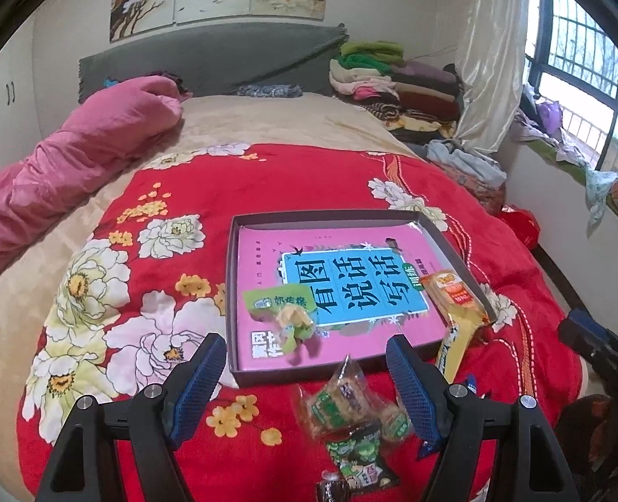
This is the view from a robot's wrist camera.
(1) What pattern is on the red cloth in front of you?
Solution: Large flowers
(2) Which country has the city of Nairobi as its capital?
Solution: Kenya
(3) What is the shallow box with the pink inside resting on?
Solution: It is resting on the red floral cloth on the bed.
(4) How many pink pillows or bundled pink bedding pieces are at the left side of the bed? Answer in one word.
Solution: One
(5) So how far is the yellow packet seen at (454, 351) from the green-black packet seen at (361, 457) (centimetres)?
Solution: 12.5 centimetres
